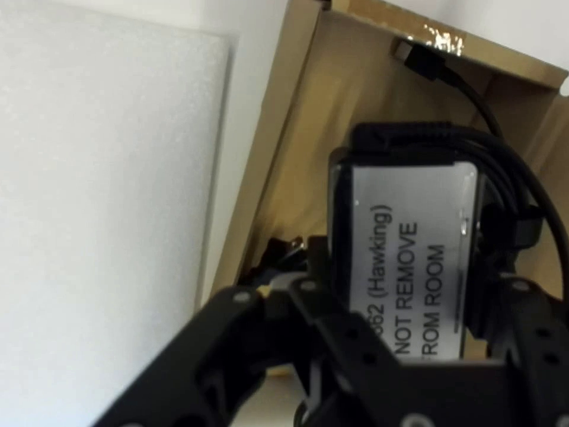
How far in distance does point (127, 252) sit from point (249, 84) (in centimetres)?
10.7

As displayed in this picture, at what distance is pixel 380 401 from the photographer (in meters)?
0.073

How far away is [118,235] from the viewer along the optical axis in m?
0.225

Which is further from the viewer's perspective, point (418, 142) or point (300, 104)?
point (300, 104)

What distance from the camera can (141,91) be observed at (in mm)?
197

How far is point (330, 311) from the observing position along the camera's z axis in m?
0.109

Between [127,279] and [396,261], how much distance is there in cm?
15.6

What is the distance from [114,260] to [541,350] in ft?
0.664

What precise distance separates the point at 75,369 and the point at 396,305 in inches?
8.11

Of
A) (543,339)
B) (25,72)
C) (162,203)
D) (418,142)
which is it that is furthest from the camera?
(162,203)

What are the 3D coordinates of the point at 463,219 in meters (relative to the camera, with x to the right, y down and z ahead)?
(0.059, 0.002, 0.141)

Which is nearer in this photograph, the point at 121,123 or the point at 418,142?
the point at 418,142

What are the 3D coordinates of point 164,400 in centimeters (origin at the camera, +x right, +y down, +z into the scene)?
(-2.3, 3.5, 8.3)

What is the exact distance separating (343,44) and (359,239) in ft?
0.347

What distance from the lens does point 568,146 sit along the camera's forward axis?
0.195 meters

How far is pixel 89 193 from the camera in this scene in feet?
0.695

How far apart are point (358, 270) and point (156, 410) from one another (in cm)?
8.3

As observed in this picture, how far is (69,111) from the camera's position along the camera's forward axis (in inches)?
7.63

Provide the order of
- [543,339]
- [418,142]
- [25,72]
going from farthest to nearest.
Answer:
[25,72] > [418,142] > [543,339]

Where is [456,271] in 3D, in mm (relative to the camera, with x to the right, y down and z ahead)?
(58, 20, 145)

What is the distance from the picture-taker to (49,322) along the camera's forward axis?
0.242 metres

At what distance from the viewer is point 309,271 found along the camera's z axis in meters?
0.136

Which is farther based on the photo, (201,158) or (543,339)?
(201,158)
